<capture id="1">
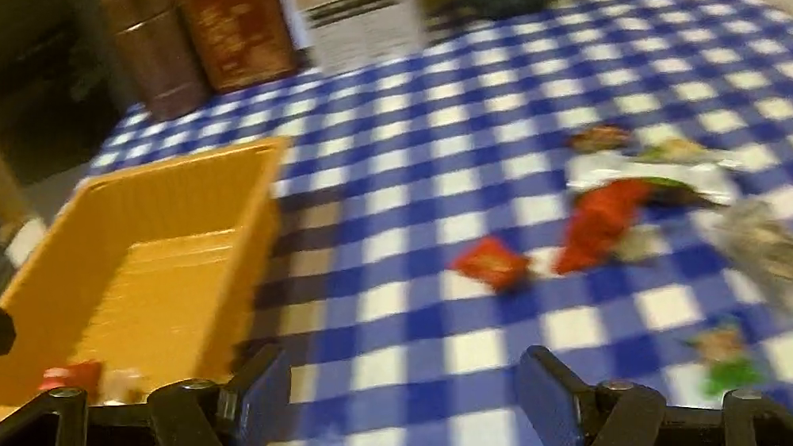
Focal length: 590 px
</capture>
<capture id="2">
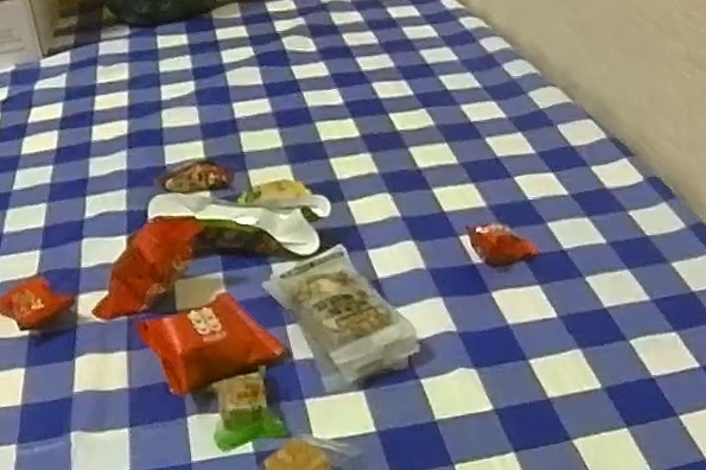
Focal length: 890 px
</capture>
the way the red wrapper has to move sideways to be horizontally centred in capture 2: right.
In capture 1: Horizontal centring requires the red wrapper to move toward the left.
